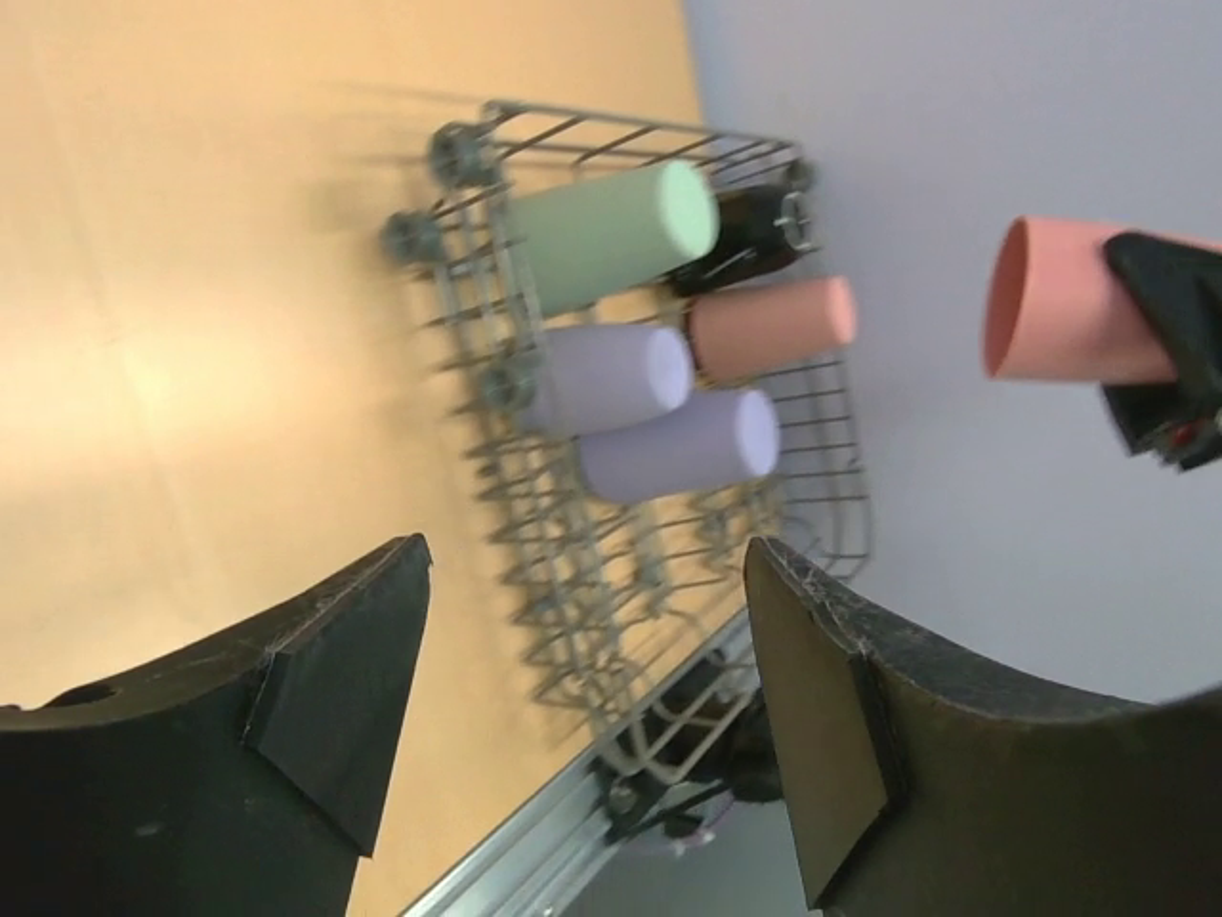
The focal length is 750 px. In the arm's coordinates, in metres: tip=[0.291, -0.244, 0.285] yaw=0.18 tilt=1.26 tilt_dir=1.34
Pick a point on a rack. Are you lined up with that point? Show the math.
Rack: at (579, 616)
Going straight down, the gripper lands at: (104, 576)
Offset right in the image ≈ 0.314 m
Offset up in the image ≈ -0.024 m
Image right, in the arm's axes = (cos(yaw), sin(yaw)) = (cos(0.18), sin(0.18)) = (0.984, 0.179)
Image up, in the arm's axes = (-sin(yaw), cos(yaw)) = (-0.179, 0.984)
Move = offset right · image right + offset up · image up = 0.314 · (0.984, 0.179) + (-0.024) · (-0.179, 0.984) = (0.313, 0.033) m
Target = tip + move = (0.291, -0.244) + (0.313, 0.033) = (0.604, -0.211) m
Length of the move = √(0.313² + 0.033²) = 0.315 m
Lined up (within 0.02 m)? 0.315 ≥ 0.02, so no
